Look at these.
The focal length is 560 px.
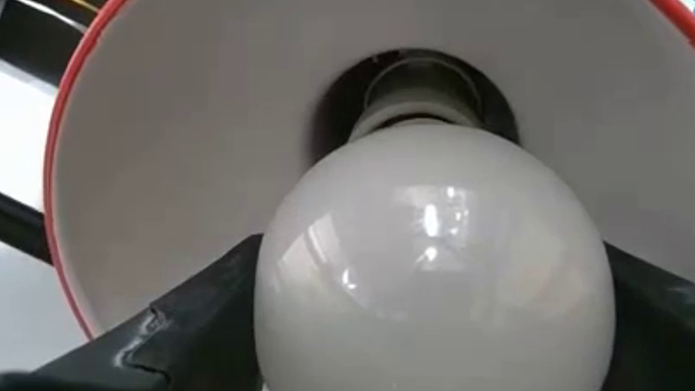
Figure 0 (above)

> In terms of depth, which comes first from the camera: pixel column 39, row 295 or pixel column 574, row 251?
pixel column 574, row 251
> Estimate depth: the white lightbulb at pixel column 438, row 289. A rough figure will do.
7 cm
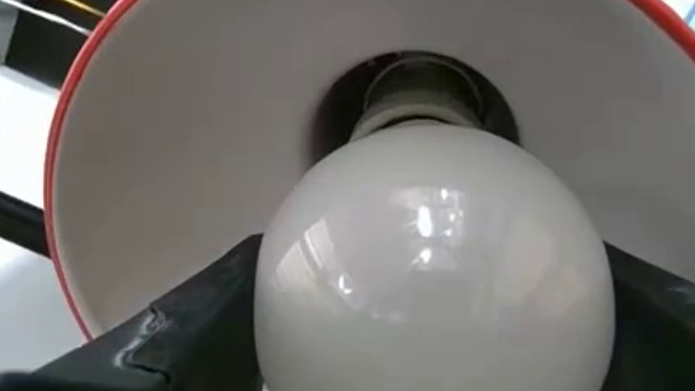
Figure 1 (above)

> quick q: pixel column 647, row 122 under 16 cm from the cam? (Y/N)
Y
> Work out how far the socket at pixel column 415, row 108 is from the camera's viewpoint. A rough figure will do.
11 cm
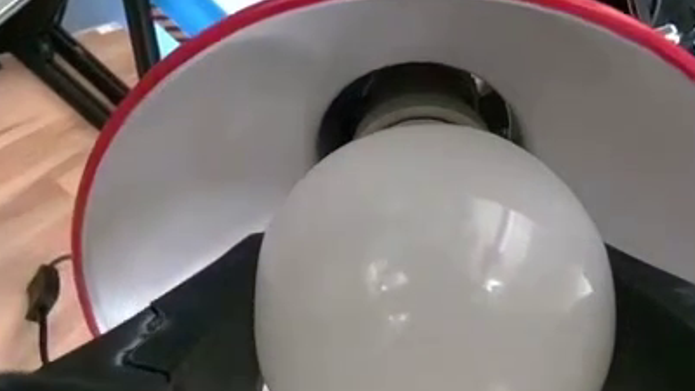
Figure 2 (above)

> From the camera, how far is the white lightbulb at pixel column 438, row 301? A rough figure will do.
8 cm
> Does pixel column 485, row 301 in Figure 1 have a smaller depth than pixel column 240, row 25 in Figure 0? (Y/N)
Y
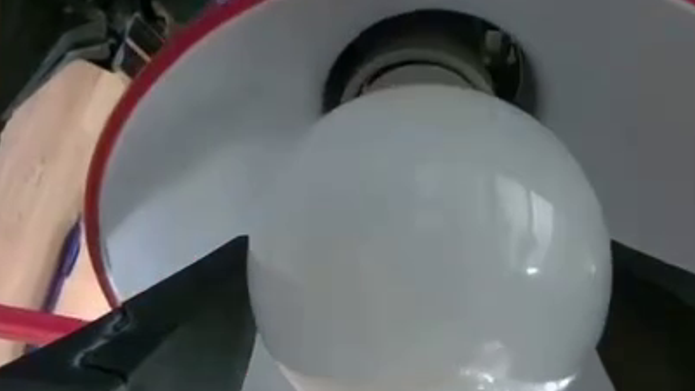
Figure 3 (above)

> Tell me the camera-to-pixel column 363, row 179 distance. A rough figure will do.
8 cm
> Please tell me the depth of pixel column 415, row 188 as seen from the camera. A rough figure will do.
8 cm
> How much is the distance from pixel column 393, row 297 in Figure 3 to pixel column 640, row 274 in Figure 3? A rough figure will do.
4 cm
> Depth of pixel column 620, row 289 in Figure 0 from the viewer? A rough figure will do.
8 cm
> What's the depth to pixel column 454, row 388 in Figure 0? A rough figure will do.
7 cm
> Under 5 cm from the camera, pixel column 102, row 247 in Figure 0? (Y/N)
N
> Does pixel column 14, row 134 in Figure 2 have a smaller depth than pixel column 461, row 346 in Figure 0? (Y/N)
N
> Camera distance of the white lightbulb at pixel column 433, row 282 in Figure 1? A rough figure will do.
7 cm
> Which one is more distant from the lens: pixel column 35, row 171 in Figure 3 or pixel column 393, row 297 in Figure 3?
pixel column 35, row 171 in Figure 3
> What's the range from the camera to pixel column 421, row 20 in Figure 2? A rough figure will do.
11 cm
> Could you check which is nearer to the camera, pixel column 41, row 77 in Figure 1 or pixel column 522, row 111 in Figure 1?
pixel column 522, row 111 in Figure 1
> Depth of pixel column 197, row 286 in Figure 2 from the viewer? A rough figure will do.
8 cm
